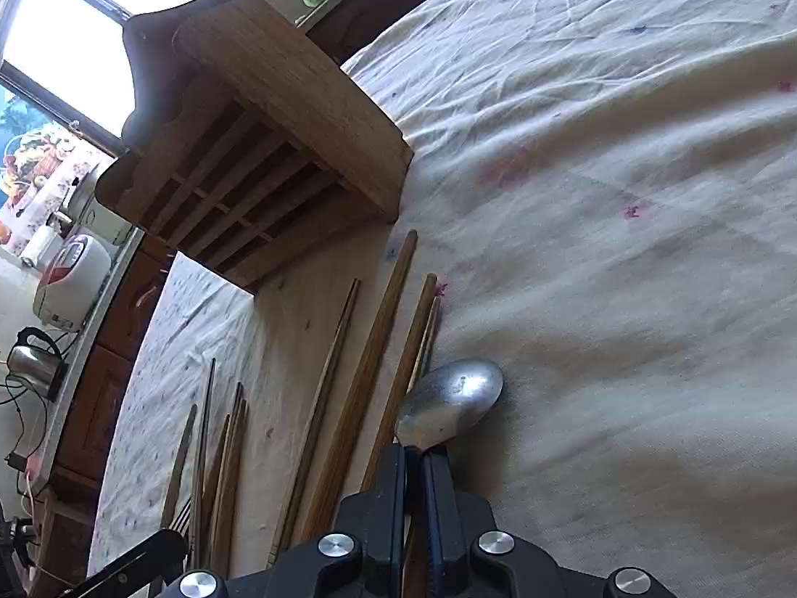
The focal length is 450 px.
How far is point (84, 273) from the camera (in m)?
1.083
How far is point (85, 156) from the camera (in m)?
1.774
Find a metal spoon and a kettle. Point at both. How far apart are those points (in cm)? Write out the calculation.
Metal spoon: pixel (456, 395), depth ~ 11.9 cm
Kettle: pixel (41, 365), depth ~ 109.5 cm
Gap in the image plane ~ 120.7 cm
Depth gap = 109.5 - 11.9 = 97.6 cm
Total distance = sqrt(gap in the image plane**2 + depth gap**2) = sqrt(120.7**2 + 97.6**2) = 155.2 cm
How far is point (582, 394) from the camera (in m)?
0.109
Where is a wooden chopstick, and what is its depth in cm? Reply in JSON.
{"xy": [295, 490], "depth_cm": 16.5}
